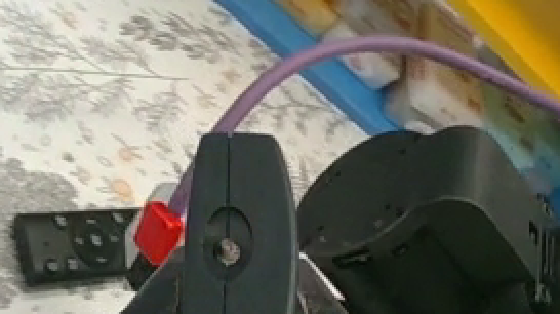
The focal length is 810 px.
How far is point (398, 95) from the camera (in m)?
0.67
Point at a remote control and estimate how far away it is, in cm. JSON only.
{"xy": [76, 245], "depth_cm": 42.1}
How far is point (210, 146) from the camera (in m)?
0.10
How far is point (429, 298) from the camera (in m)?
0.26
